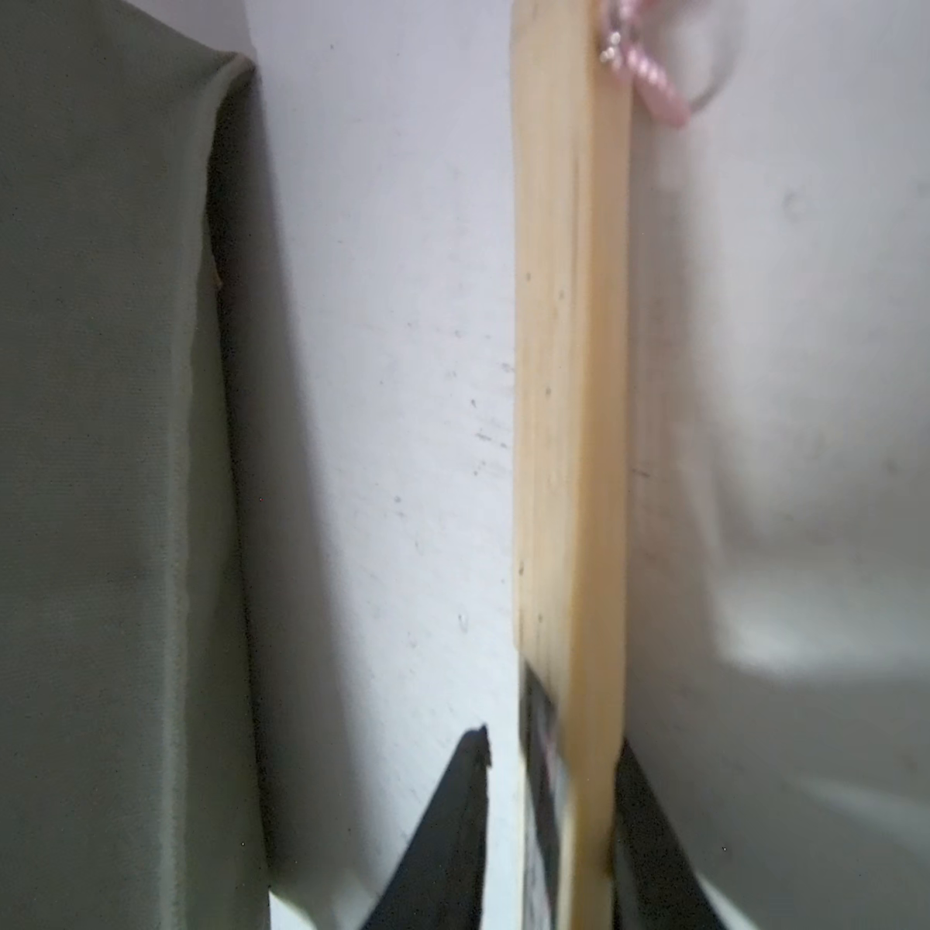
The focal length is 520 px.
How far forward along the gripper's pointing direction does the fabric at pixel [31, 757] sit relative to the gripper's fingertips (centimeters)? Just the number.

1.8

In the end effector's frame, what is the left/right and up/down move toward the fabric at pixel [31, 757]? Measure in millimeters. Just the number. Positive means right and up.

-122, -26

